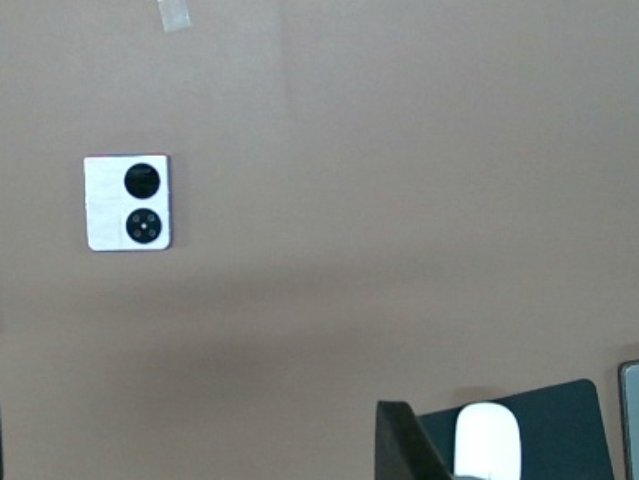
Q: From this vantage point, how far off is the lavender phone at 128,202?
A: Its depth is about 56.8 centimeters.
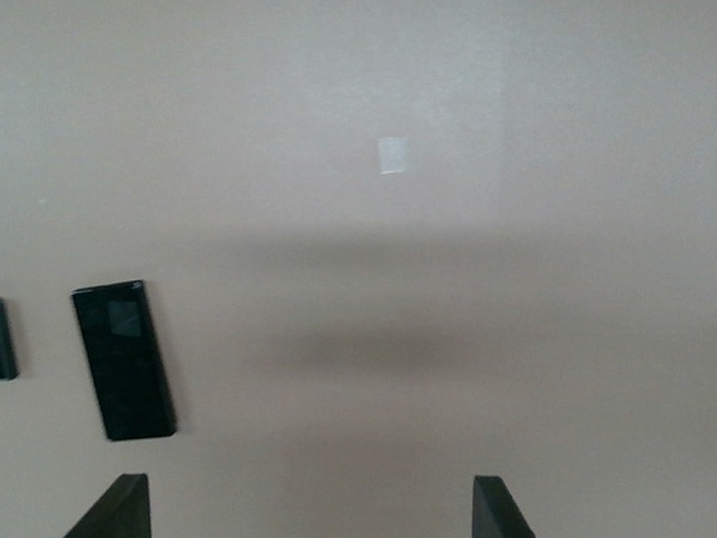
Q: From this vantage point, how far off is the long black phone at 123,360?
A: Its depth is about 52.4 centimeters.
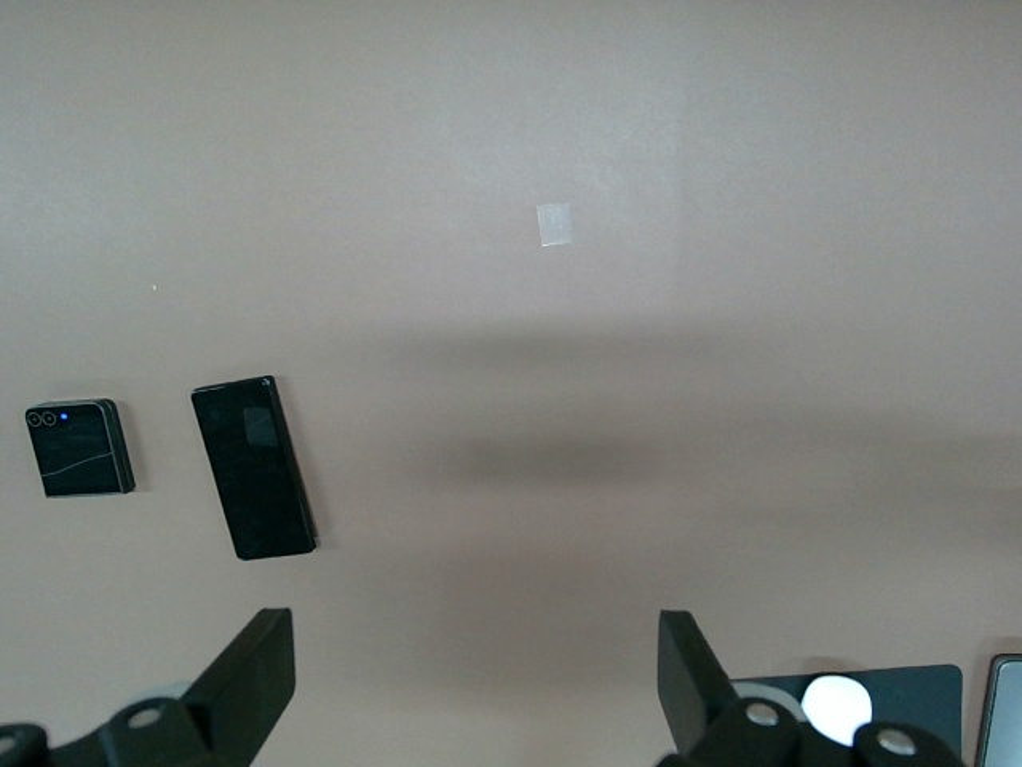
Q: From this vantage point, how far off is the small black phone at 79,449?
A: Its depth is about 52.6 centimeters.
